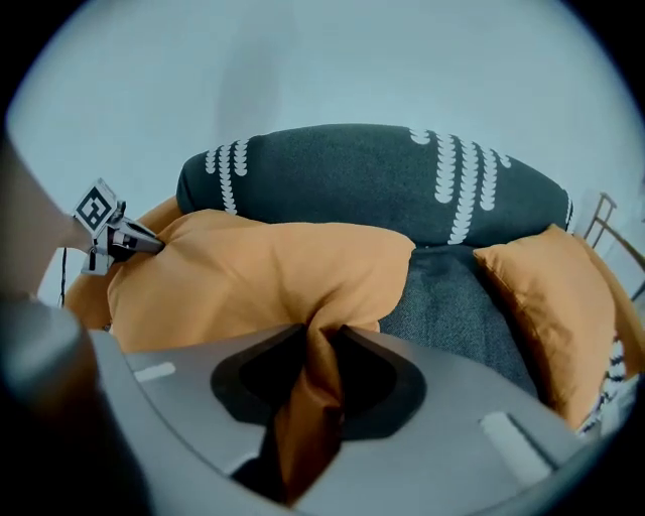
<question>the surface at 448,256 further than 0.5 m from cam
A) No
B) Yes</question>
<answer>A)</answer>
